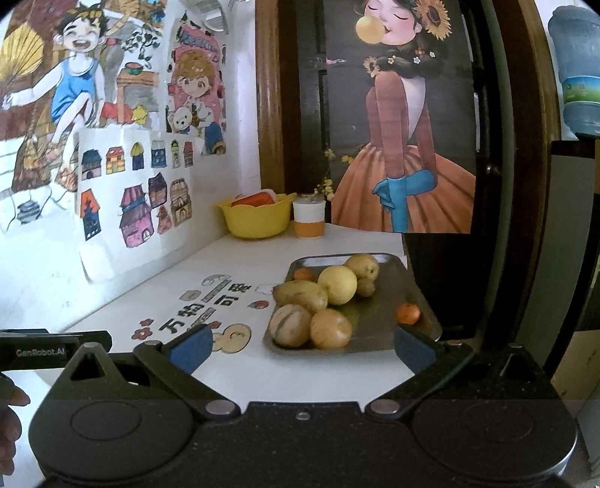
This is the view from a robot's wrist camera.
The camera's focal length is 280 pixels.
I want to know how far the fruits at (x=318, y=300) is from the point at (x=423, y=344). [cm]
around 25.0 cm
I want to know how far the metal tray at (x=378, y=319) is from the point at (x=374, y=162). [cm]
around 77.5 cm
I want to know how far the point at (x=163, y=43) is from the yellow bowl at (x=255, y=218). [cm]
around 48.3 cm
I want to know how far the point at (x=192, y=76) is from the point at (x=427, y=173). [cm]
around 85.8 cm
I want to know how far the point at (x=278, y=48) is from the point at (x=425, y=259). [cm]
around 95.4 cm
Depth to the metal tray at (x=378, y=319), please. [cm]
around 34.8 cm
